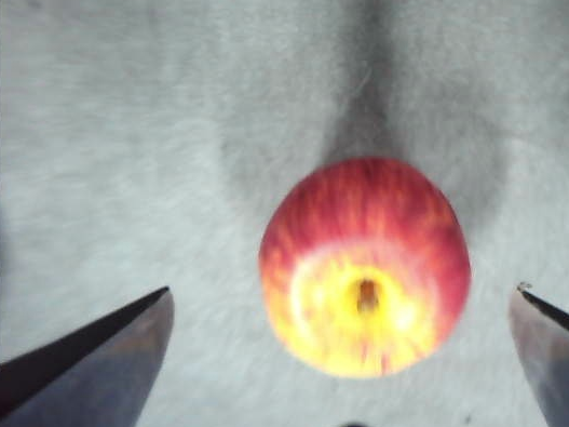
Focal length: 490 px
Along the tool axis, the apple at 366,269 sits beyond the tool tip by 18 millimeters.
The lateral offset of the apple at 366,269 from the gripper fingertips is 6 millimeters to the right.
